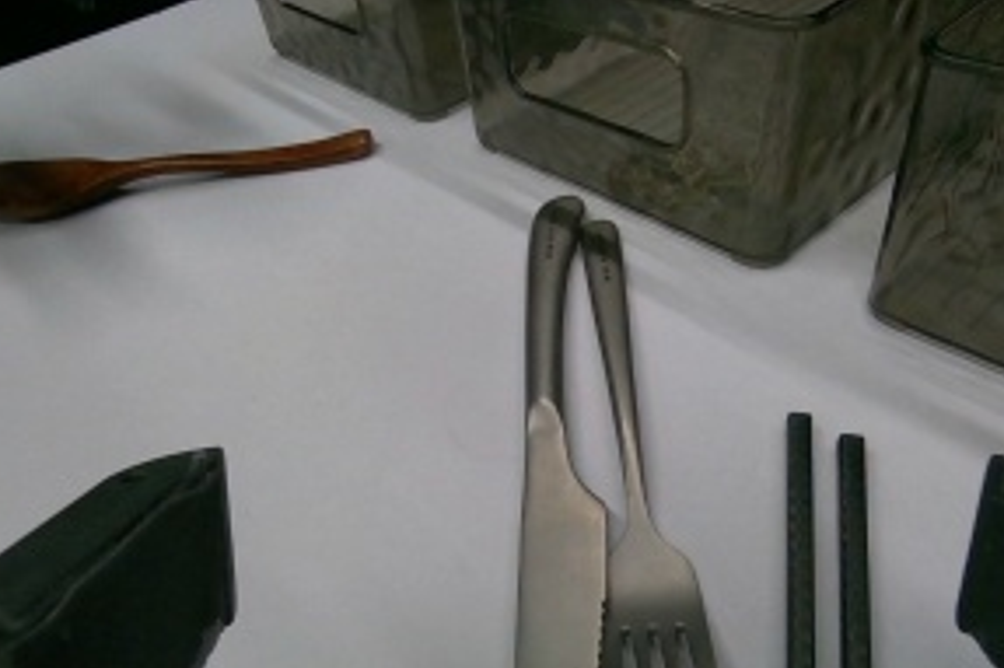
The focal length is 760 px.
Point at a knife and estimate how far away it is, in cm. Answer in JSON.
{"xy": [561, 561], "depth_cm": 17.5}
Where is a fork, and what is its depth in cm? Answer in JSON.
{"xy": [655, 596], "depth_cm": 16.8}
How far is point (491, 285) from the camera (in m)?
0.26
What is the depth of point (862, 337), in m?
0.22
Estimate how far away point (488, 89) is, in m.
0.30
